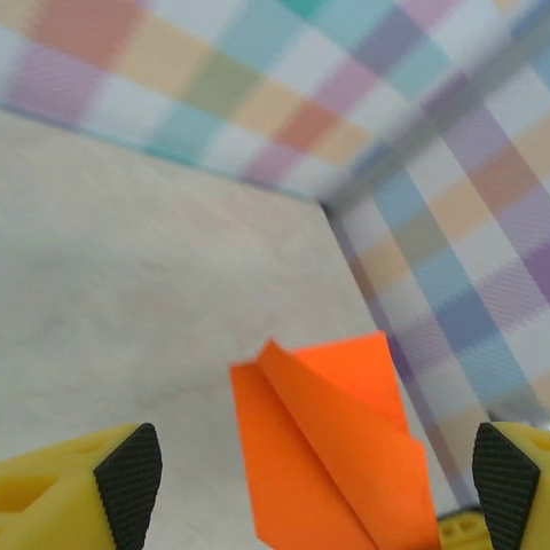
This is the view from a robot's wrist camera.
left/right distance from the fingertips to the orange paper near 331,447
I need it in centimeters. Don't use digits.
Answer:
Right: one centimetre.
For the hand to aim right at the orange paper near 331,447, up or down according to its camera?
Answer:
Down.
how far do I still have to push forward to be even with the orange paper near 331,447
I need it in centimeters. Don't use digits.
Answer:
Ten centimetres.
